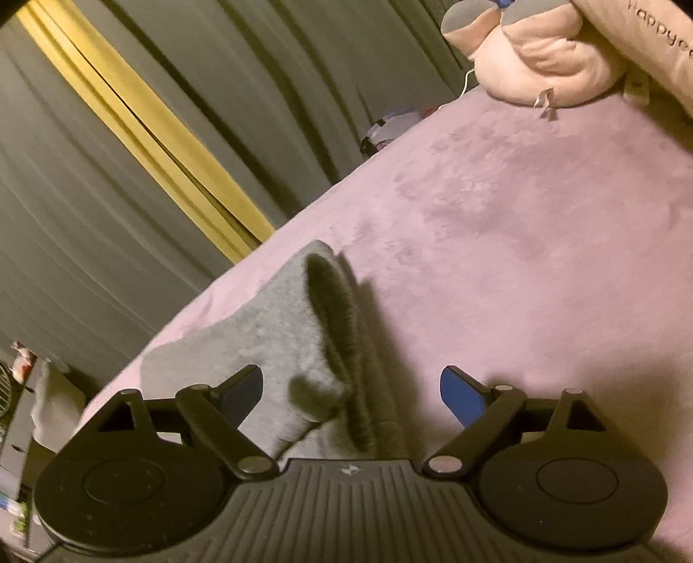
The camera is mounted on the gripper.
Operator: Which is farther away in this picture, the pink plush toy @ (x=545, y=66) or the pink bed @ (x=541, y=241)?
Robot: The pink plush toy.
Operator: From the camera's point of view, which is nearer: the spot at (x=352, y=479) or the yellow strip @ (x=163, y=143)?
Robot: The spot at (x=352, y=479).
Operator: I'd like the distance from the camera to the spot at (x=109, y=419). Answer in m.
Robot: 0.07 m.
